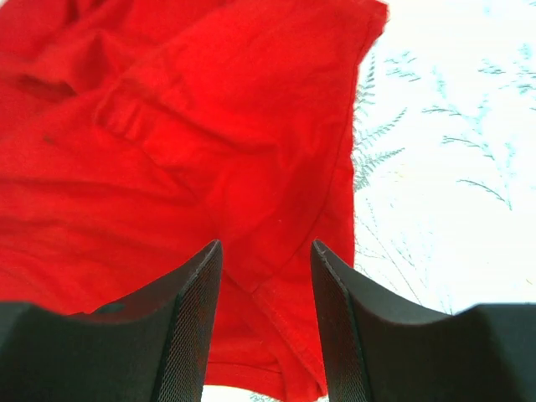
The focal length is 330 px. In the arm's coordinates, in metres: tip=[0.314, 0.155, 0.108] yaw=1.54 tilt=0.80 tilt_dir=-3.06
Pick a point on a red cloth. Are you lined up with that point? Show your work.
Red cloth: at (168, 127)
Spot straight below the gripper: (280, 223)
Offset right in the picture: about -0.070 m
Offset up in the picture: about 0.063 m
Picture right, in the arm's axes = (cos(yaw), sin(yaw)) = (cos(1.54), sin(1.54)) = (0.031, 1.000)
Picture up, in the arm's axes = (-sin(yaw), cos(yaw)) = (-1.000, 0.031)
Move = offset right * picture right + offset up * picture up = -0.070 * (0.031, 1.000) + 0.063 * (-1.000, 0.031) = (-0.065, -0.068) m
Target = tip + move = (0.314, 0.155) + (-0.065, -0.068) = (0.249, 0.087) m
Length of the move = sqrt((-0.065)^2 + (-0.068)^2) = 0.094 m
Lined up (within 0.02 m)? 0.094 >= 0.02, so no
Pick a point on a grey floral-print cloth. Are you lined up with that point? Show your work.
Grey floral-print cloth: at (444, 157)
Spot straight below the gripper: (280, 223)
Offset right in the picture: about 0.112 m
Offset up in the picture: about 0.045 m
Picture right, in the arm's axes = (cos(yaw), sin(yaw)) = (cos(1.54), sin(1.54)) = (0.031, 1.000)
Picture up, in the arm's axes = (-sin(yaw), cos(yaw)) = (-1.000, 0.031)
Move = offset right * picture right + offset up * picture up = 0.112 * (0.031, 1.000) + 0.045 * (-1.000, 0.031) = (-0.042, 0.113) m
Target = tip + move = (0.314, 0.155) + (-0.042, 0.113) = (0.272, 0.268) m
Length of the move = sqrt((-0.042)^2 + 0.113^2) = 0.121 m
Lined up (within 0.02 m)? 0.121 >= 0.02, so no
